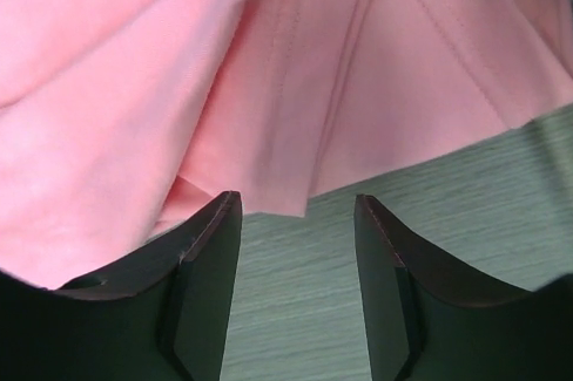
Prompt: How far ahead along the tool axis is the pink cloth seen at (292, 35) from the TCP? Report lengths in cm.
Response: 5.0

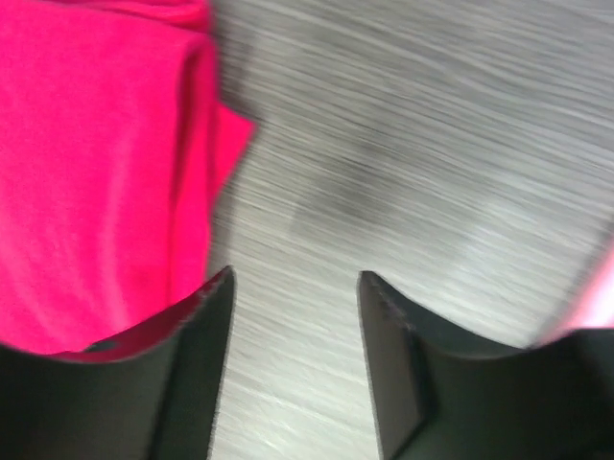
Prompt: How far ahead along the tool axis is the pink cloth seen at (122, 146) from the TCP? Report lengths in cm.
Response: 3.8

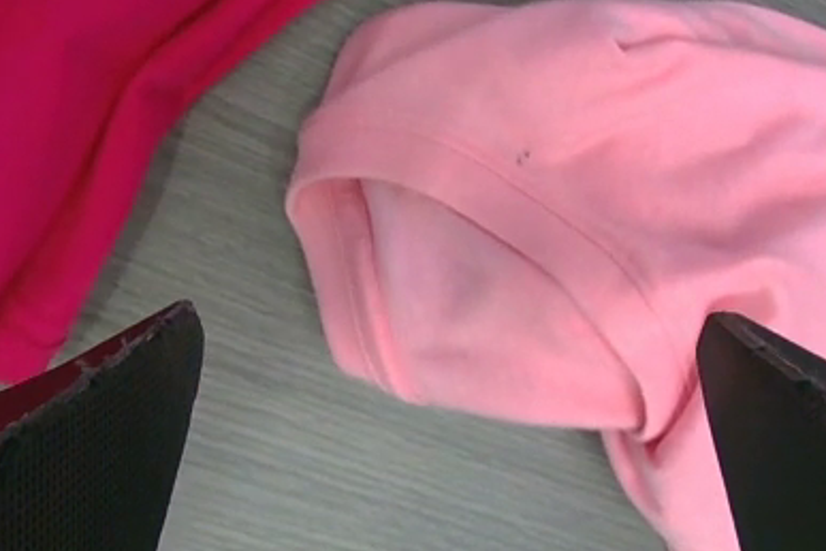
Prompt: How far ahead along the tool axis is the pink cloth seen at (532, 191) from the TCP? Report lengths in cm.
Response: 7.2

